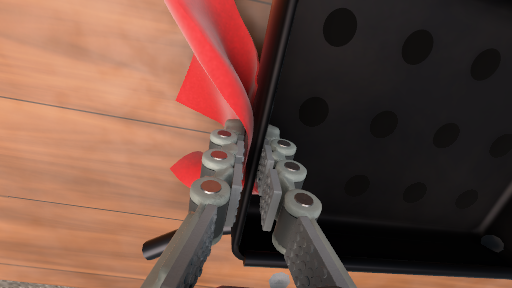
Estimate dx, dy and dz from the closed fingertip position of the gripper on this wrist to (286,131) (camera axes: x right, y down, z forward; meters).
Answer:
(0.026, -0.013, 0.028)

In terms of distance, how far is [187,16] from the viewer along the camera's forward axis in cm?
12.6

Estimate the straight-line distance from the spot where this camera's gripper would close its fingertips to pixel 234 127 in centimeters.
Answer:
1.7

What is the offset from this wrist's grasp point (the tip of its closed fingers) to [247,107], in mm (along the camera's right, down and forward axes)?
(-1, -24, -15)

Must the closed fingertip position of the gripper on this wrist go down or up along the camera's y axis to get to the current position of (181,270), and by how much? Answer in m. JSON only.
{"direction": "down", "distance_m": 0.028}

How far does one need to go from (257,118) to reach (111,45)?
13.9cm

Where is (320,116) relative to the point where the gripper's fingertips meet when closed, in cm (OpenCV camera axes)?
(5.0, -2.3, 2.6)

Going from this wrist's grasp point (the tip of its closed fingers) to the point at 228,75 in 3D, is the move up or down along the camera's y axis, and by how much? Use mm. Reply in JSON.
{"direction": "up", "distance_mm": 40}

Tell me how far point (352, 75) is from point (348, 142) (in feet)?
0.166

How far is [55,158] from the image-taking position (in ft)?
0.761

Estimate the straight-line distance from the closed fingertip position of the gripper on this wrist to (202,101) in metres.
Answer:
0.081

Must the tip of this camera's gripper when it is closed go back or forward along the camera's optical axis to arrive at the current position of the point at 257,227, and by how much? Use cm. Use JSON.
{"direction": "forward", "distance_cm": 4.3}

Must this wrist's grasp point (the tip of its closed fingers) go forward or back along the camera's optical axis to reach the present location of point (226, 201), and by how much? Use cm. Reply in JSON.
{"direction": "back", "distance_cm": 6.0}

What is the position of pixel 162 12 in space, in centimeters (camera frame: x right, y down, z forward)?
(-6.8, -9.6, 17.9)

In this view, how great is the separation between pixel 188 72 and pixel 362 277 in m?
0.321

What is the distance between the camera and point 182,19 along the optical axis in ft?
0.417

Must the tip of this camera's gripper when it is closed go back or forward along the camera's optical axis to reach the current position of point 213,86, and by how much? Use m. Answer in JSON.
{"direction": "forward", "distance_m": 0.047}

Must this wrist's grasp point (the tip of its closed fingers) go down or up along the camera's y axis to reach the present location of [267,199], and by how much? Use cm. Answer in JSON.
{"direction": "down", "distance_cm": 2.0}

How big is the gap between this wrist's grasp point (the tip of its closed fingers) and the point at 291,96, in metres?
0.049

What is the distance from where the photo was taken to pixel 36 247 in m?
0.284
